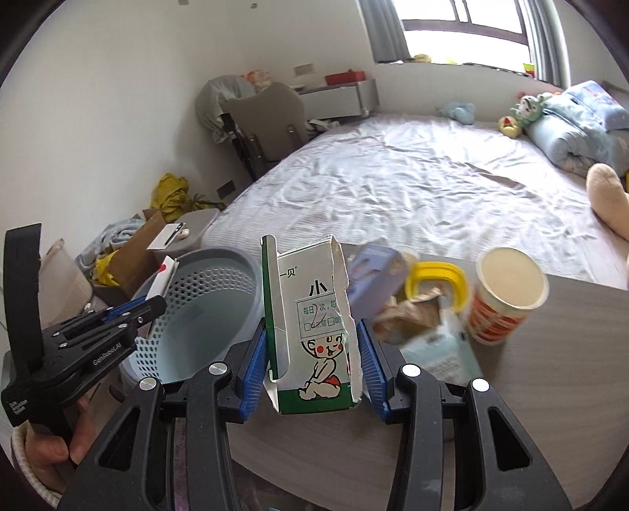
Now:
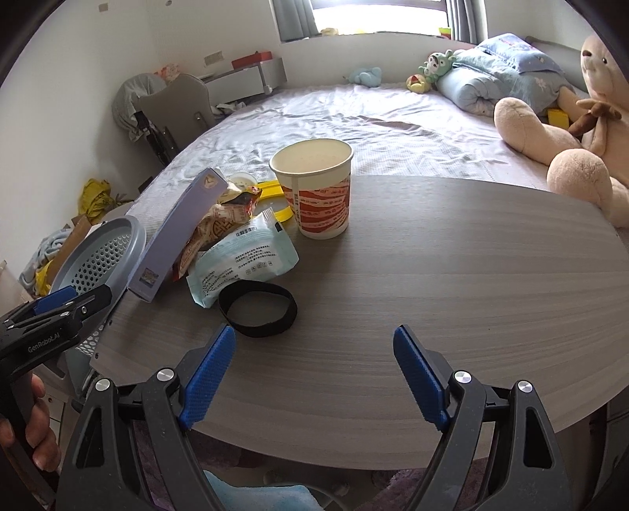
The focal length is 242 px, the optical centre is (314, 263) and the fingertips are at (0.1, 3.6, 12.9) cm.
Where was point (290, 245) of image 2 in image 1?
[472, 356]
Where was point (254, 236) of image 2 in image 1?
[445, 346]
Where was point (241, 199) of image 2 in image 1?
[433, 301]
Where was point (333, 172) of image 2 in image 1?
[535, 308]
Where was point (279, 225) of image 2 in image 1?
[465, 334]
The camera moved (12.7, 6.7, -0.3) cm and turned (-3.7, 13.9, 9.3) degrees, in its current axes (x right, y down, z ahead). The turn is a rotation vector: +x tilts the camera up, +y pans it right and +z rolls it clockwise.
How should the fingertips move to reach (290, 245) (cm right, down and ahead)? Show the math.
In image 1: (472, 356)
Lens distortion: too large to triangulate
Depth ≈ 20.6 cm
Right of the camera = (x - centre x) × depth / focal length = (290 - 314) × 20.6 / 242 = -2.0 cm
Down from the camera = (y - centre y) × depth / focal length = (245 - 263) × 20.6 / 242 = -1.5 cm
From the fingertips = (right, down, depth) - fingertips = (-2.0, -1.5, 20.6) - (0.1, 3.6, 12.9) = (-2.1, -5.1, 7.7) cm
Would the fingertips close on that exact spot? no
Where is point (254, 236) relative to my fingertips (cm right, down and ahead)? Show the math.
In image 1: (445, 346)
Lens distortion: too large to triangulate
Depth ≈ 20.7 cm
Right of the camera ≈ -5.3 cm
Down from the camera ≈ -2.4 cm
From the fingertips = (right, down, depth) - fingertips = (-5.3, -2.4, 20.7) - (0.1, 3.6, 12.9) = (-5.4, -6.0, 7.8) cm
Would the fingertips close on that exact spot? no
